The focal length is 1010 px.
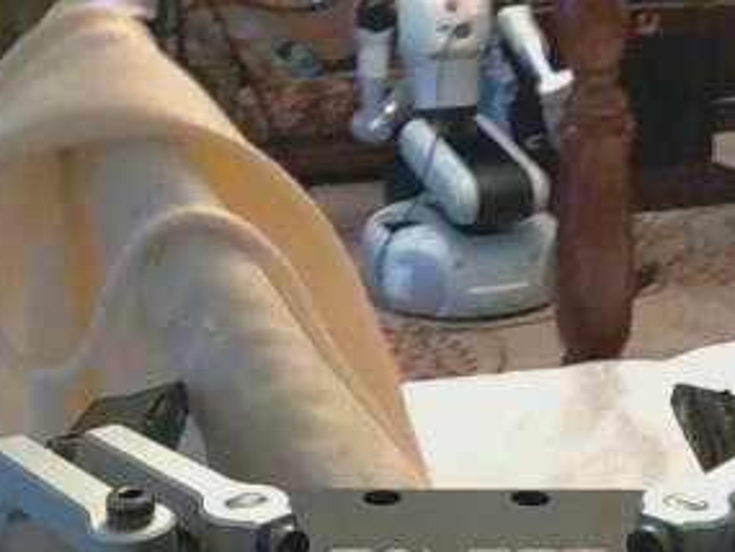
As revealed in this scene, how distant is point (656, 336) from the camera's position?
268.1cm

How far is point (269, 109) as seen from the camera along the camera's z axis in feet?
13.008

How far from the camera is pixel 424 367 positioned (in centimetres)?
257.5

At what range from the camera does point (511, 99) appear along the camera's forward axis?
3.059m

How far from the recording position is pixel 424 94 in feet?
9.688

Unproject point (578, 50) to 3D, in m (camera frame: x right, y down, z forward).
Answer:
(0.236, -0.253, 1.105)

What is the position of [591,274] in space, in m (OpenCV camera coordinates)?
(0.264, -0.003, 1.190)

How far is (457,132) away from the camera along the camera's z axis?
2.973 meters

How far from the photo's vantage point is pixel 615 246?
117.7 centimetres

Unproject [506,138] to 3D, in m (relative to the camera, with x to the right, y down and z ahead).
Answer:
(0.420, -0.419, 3.016)

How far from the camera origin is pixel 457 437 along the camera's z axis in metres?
0.878

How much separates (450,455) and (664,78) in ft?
10.802

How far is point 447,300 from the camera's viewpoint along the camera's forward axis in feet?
9.274
